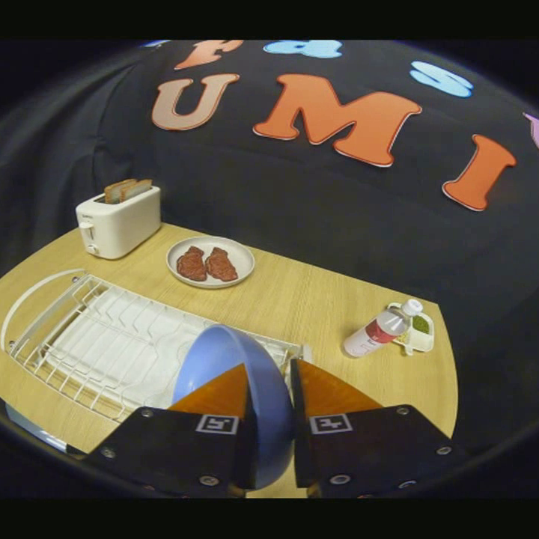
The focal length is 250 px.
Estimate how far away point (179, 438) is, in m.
0.060
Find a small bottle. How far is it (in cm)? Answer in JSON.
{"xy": [385, 328], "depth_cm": 36.4}
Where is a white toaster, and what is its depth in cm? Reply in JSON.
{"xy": [116, 225], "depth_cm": 42.1}
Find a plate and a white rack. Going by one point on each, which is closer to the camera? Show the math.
Plate: pixel (206, 242), depth ≈ 58.5 cm
White rack: pixel (102, 346), depth ≈ 32.8 cm
Depths: 32.8 < 58.5
Closer: white rack
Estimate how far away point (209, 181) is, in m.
0.599
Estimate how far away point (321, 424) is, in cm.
7.1
